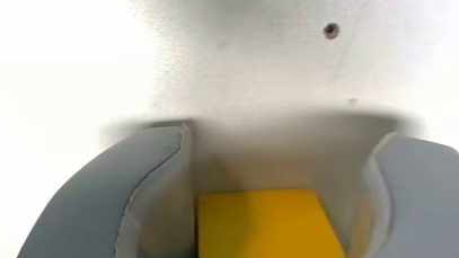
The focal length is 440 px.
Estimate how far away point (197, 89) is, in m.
0.125
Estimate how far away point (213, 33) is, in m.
0.117
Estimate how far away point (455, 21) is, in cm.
11.5
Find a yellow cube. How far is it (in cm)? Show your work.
Position in the image: (268, 239)
Opposite edges: (199, 248), (340, 243)
Size in the image = √((340 - 199)² + (248 - 243)²) = 141 px
Physical size ≈ 3.8 cm
Depth = focal length · physical size / size in the image = 440 · 3.8 / 141 = 11.9 cm
